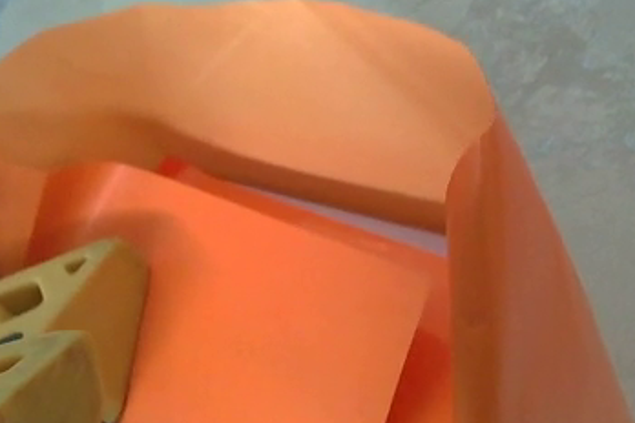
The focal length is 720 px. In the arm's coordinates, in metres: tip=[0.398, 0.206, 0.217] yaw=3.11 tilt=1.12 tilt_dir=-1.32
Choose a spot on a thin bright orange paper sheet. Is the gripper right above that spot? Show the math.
Thin bright orange paper sheet: at (427, 389)
Spot straight below the gripper: (466, 402)
Error right in the image ≈ -0.018 m
Error up in the image ≈ 0.008 m
Image right, in the arm's axes = (cos(yaw), sin(yaw)) = (cos(3.11), sin(3.11)) = (-1.000, 0.032)
Image up, in the arm's axes = (-sin(yaw), cos(yaw)) = (-0.032, -1.000)
Move = error right × image right + error up × image up = -0.018 × (-1.000, 0.032) + 0.008 × (-0.032, -1.000) = (0.018, -0.009) m
Goal = tip + move = (0.398, 0.206) + (0.018, -0.009) = (0.416, 0.197) m
Length of the move = √(0.018² + (-0.009)²) = 0.02012 m
Lined up (within 0.02 m)? 0.02012 ≥ 0.02, so no
